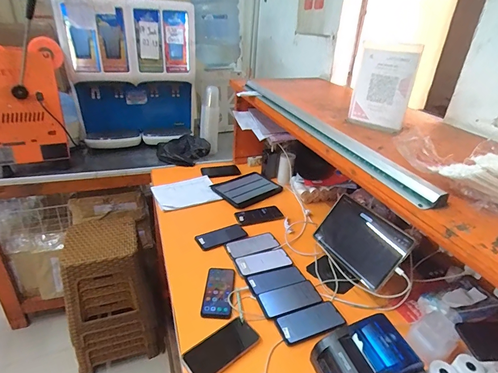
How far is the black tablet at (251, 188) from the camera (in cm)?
129.1
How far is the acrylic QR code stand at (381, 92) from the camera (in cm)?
82.9
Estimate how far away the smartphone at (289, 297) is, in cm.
81.4
